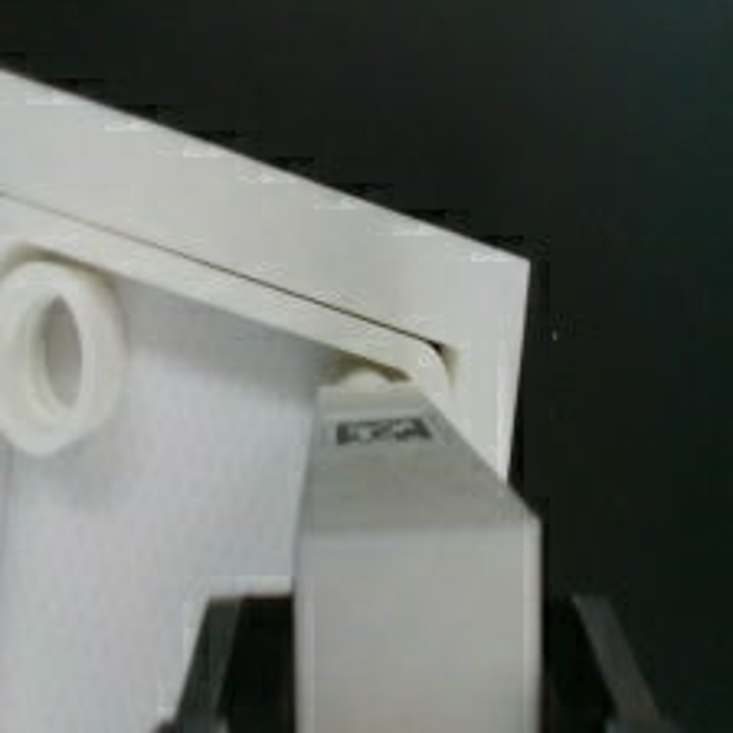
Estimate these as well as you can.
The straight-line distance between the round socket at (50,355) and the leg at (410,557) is 17 cm.
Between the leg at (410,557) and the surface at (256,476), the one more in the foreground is the leg at (410,557).
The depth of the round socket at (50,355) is 18 cm.
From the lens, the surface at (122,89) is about 18 cm away.
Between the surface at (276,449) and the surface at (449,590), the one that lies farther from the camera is the surface at (276,449).
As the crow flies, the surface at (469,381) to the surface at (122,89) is 13 cm.
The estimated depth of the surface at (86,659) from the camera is 19 cm.
